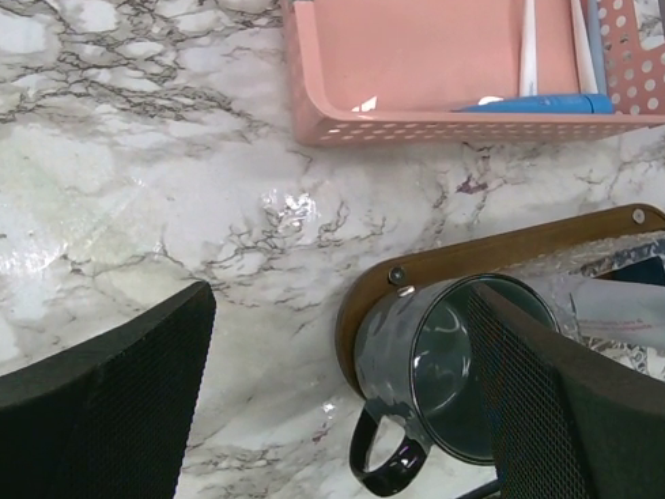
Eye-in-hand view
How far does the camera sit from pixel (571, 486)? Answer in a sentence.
It's about 3.0 in away.
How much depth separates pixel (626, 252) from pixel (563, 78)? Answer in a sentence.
Pixel (563, 78) sits 5.0 in further back.
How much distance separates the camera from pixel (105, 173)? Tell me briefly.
About 12.4 in from the camera.
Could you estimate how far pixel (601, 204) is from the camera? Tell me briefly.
Estimated at 17.0 in.
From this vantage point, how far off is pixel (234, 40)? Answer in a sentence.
I'd say 13.6 in.
